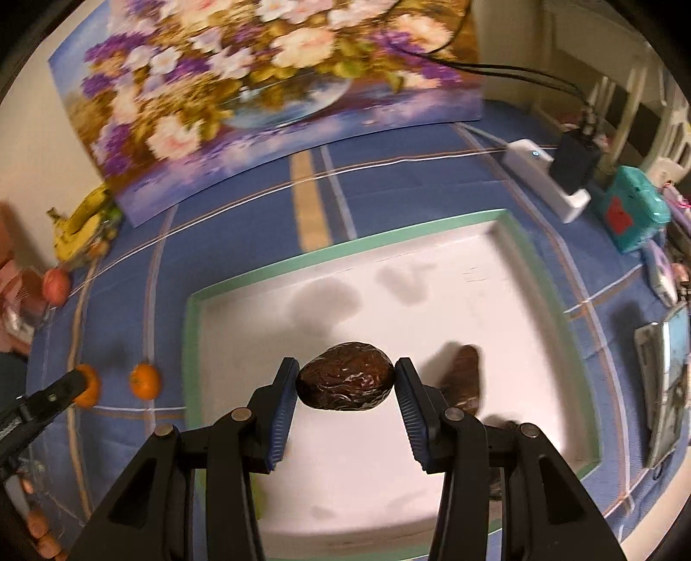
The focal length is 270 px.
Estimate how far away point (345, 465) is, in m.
0.157
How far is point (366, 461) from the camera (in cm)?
15.7
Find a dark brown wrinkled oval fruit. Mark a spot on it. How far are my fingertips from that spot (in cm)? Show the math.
Where the fingertips would meet: pixel (346, 369), depth ≈ 12.9 cm
Dark brown wrinkled oval fruit: pixel (344, 376), depth ≈ 10.3 cm
Ahead = object depth - fingertip depth = 10.3 - 12.9 = -2.6 cm
Right of the fingertips ≈ -0.1 cm
Down from the fingertips ≈ -0.4 cm
Distance = sqrt(ahead^2 + right^2 + down^2) = sqrt((-2.6)^2 + (-0.1)^2 + (-0.4)^2) = 2.6 cm
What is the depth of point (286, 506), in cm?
14.8
